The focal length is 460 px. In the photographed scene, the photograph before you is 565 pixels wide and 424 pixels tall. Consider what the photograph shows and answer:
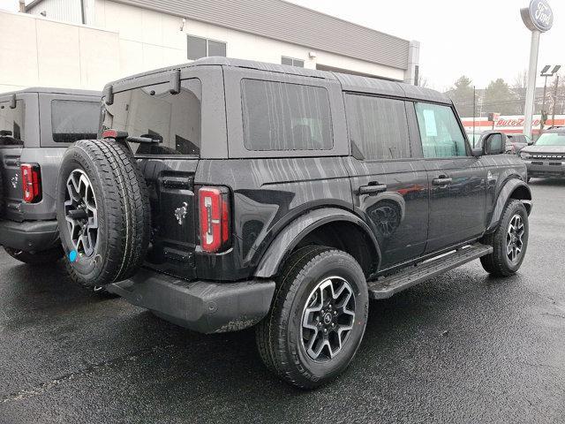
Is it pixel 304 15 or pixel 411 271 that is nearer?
pixel 411 271

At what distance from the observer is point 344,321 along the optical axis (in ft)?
10.2

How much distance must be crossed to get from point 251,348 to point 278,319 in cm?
92

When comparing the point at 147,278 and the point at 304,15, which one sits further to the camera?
the point at 304,15

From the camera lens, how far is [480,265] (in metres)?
5.77

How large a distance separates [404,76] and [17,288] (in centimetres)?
2747

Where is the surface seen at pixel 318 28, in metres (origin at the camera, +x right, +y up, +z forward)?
(1.68, 8.60, 21.83)

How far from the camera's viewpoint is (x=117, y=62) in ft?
44.9

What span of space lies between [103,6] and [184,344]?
13.7 m

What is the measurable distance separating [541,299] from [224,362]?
3.18 metres

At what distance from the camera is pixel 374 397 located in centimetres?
282

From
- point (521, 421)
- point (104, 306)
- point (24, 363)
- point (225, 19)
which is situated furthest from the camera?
point (225, 19)

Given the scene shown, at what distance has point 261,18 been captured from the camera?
749 inches

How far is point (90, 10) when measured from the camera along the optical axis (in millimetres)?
14031

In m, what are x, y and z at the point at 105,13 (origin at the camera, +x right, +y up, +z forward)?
(-5.42, 6.07, 14.24)

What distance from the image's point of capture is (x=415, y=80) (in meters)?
27.8

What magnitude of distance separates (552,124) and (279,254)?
53562mm

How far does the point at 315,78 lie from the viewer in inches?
123

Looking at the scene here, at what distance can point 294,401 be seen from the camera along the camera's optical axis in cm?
279

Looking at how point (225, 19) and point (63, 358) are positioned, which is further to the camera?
point (225, 19)

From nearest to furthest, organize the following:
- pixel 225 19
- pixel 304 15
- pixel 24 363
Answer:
pixel 24 363 → pixel 225 19 → pixel 304 15

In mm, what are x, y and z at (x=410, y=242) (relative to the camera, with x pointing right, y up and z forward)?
(1018, -241, 3684)

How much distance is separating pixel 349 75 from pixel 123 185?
1.84 metres
